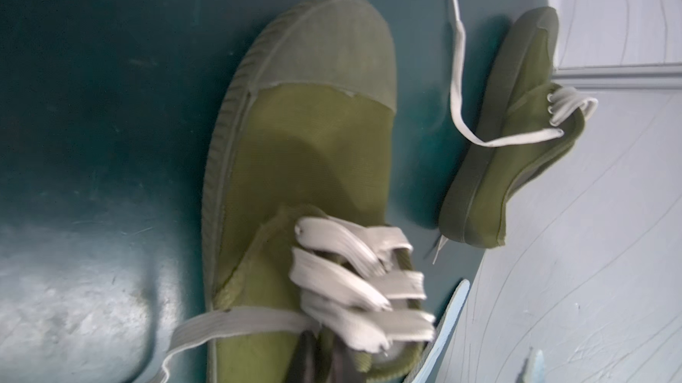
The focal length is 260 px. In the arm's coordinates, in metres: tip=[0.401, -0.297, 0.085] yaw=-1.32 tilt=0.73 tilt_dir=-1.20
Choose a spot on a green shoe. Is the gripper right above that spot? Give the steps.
Green shoe: at (534, 114)
Spot straight below the gripper: (237, 262)
Offset right in the image: about 0.273 m
Offset up in the image: about 0.063 m
Image right, in the arm's axes = (cos(yaw), sin(yaw)) = (cos(-1.32), sin(-1.32)) = (0.248, -0.969)
Image up, in the arm's axes = (-sin(yaw), cos(yaw)) = (0.969, 0.248)
Move = offset right * image right + offset up * image up = 0.273 * (0.248, -0.969) + 0.063 * (0.969, 0.248) = (0.129, -0.249) m
Goal = tip + move = (0.401, -0.297) + (0.129, -0.249) = (0.530, -0.546) m
Length of the move = sqrt(0.129^2 + (-0.249)^2) = 0.280 m
Lined up (within 0.02 m)? 0.280 >= 0.02, so no
